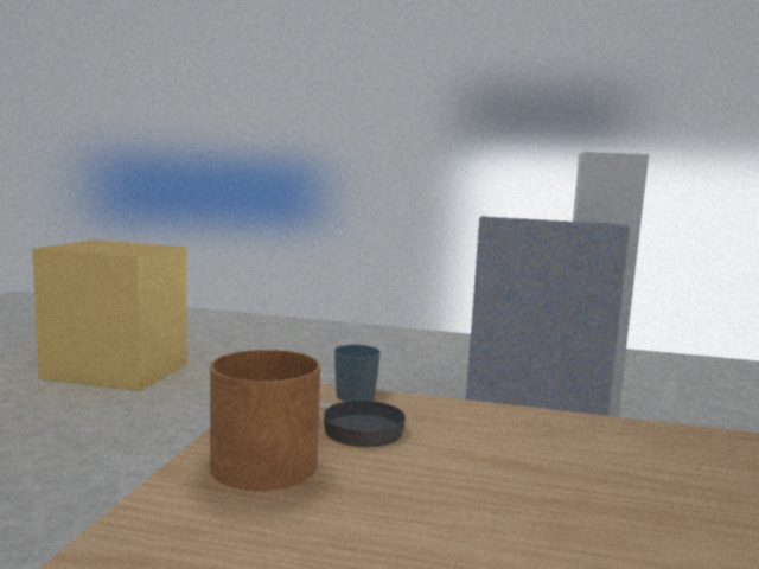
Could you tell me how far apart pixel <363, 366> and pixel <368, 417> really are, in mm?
90
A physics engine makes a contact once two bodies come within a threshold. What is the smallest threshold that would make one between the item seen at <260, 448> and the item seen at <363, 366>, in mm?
185
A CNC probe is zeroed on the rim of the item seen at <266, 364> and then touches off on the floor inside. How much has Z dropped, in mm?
128
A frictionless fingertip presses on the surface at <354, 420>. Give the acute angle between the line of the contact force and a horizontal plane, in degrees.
88
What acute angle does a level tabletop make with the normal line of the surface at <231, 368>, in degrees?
0
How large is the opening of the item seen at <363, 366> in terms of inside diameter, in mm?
74
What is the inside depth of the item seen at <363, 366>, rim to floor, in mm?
74
